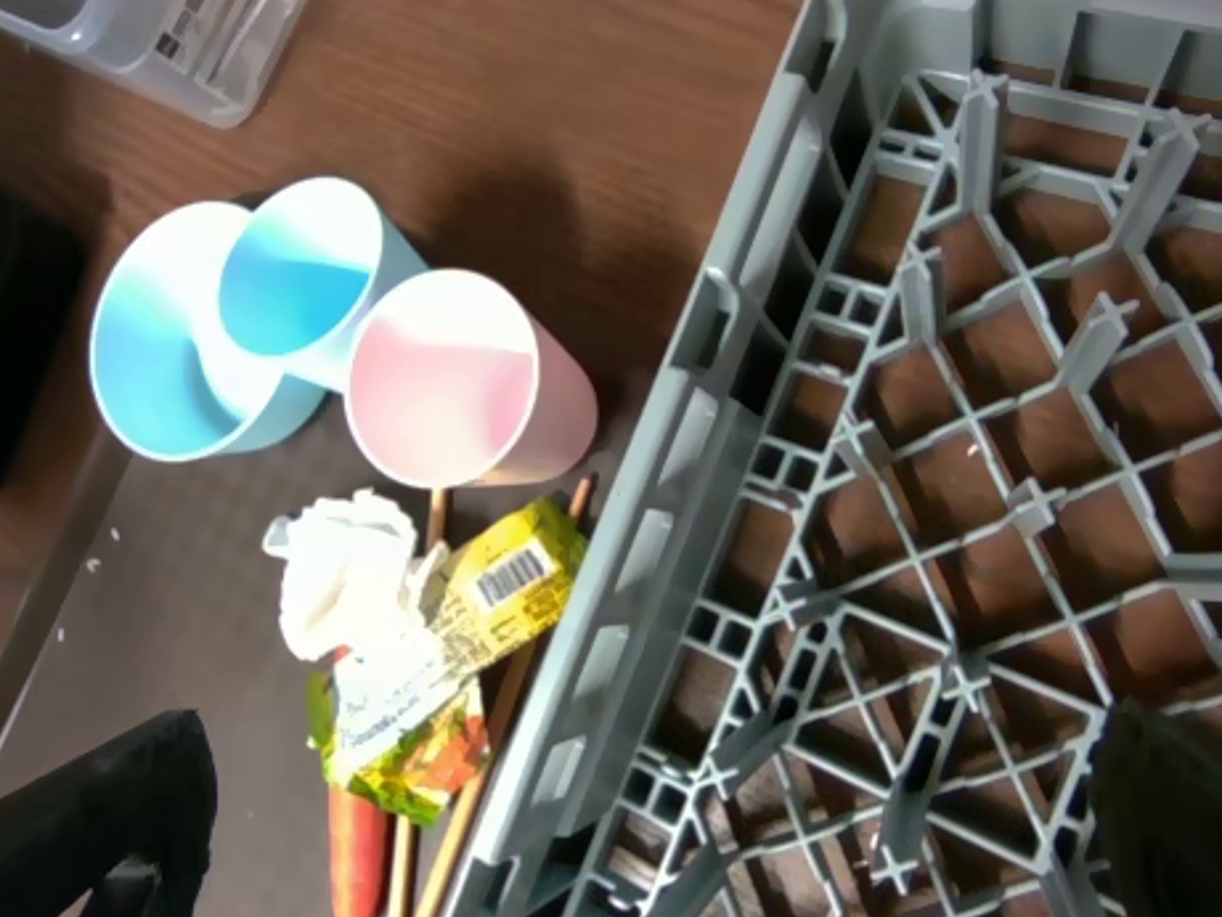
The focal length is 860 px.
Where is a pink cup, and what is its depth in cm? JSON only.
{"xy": [467, 385], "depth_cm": 33.3}
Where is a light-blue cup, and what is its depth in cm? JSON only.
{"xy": [322, 255], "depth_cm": 34.9}
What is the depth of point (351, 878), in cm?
35.6
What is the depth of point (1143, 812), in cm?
8.4
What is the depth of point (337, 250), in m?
0.35
